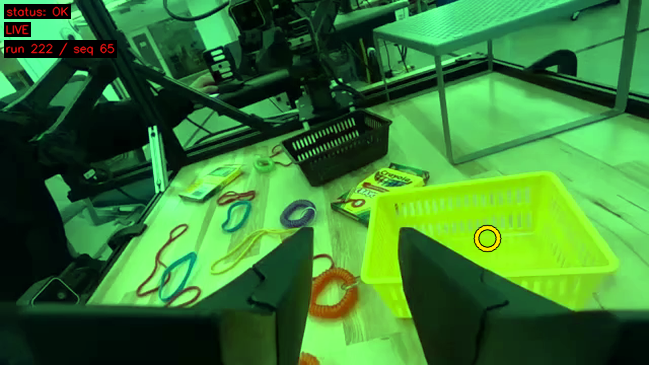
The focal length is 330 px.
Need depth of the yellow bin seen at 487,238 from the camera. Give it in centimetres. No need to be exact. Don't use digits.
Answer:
thirty centimetres
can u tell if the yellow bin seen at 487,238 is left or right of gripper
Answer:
right
